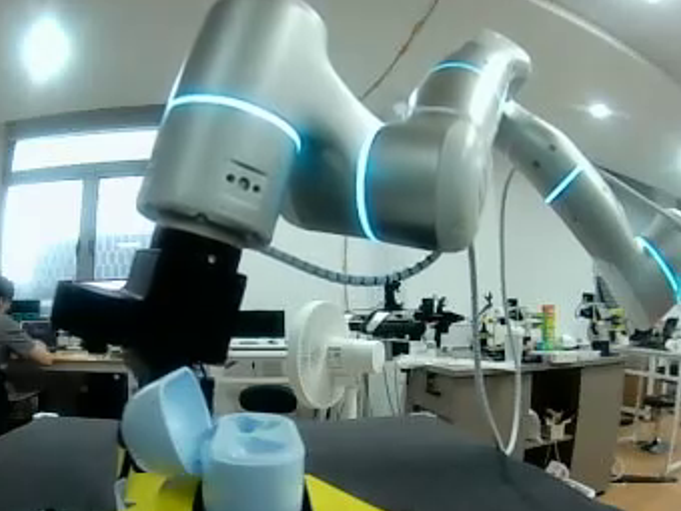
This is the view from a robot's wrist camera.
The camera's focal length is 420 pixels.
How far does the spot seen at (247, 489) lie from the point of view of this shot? 0.3 ft
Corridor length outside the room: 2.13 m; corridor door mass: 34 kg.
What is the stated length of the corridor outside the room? The stated length of the corridor is 2.13 m.
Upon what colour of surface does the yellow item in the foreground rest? On a dark grey or black surface.
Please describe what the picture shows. A silver robot arm with glowing blue rings extends over a dark work surface holding a pale blue object with an open, hinged-looking top, in a room with desks, equipment and a window.
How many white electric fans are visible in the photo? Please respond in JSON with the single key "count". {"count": 1}
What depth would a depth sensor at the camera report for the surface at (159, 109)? 9.1 ft
